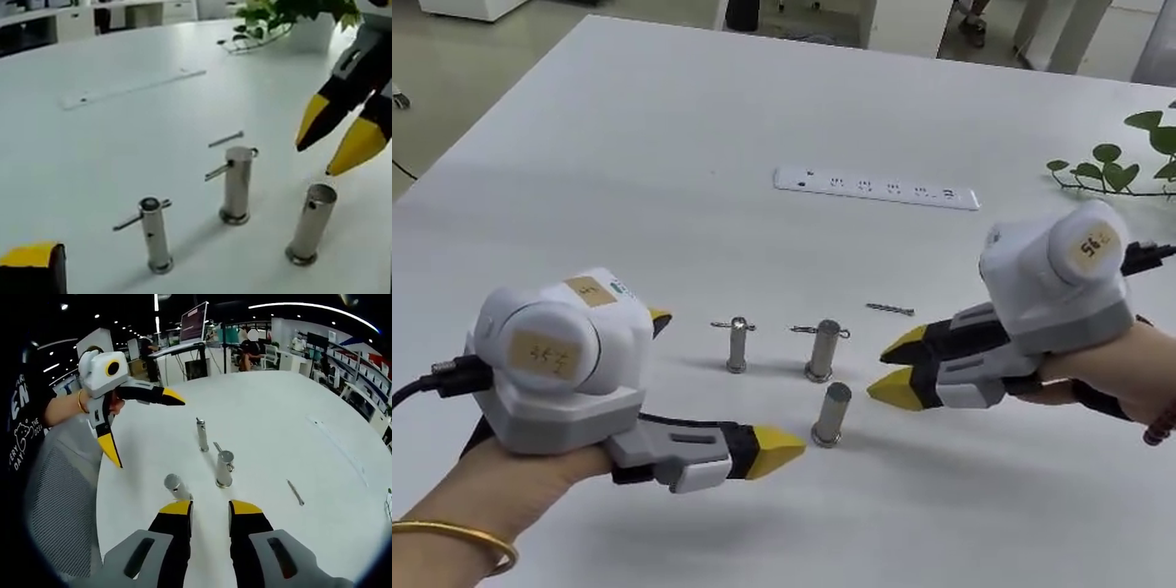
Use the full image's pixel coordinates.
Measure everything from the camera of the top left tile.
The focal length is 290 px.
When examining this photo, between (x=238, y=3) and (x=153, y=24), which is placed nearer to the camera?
(x=238, y=3)

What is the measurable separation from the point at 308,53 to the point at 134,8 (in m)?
3.37

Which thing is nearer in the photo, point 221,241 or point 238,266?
point 238,266

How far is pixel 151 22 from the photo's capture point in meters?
3.34

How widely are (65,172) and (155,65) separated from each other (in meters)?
0.39

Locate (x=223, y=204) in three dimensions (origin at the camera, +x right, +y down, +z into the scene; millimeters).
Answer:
(24, 51, 254)

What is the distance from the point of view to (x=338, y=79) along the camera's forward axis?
0.688 ft

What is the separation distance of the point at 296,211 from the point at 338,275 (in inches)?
2.94

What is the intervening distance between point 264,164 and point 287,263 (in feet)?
0.42

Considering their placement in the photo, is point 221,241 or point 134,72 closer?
point 221,241

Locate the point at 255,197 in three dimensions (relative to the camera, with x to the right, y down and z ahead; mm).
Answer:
(55, 47, 261)

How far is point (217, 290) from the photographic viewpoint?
0.18 m

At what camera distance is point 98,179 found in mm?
282

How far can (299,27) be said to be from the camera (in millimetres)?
728

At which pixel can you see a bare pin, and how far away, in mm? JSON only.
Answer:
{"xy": [311, 225], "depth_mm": 173}

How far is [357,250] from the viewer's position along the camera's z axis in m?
0.20

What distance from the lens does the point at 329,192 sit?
166 millimetres

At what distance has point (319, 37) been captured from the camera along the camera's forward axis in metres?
0.73
